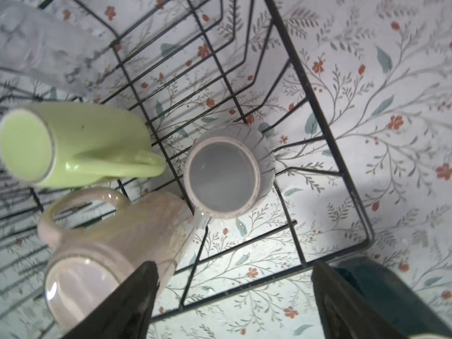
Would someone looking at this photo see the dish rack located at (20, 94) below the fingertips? no
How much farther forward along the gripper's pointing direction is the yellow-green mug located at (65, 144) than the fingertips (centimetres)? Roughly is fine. 8 cm
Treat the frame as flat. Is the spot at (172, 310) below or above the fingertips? below
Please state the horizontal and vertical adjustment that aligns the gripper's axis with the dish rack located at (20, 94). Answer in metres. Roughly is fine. left: 0.34 m / up: 0.05 m
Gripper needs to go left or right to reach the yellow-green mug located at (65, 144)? left
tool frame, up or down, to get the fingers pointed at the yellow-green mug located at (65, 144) up
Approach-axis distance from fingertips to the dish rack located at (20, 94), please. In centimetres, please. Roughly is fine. 26 cm
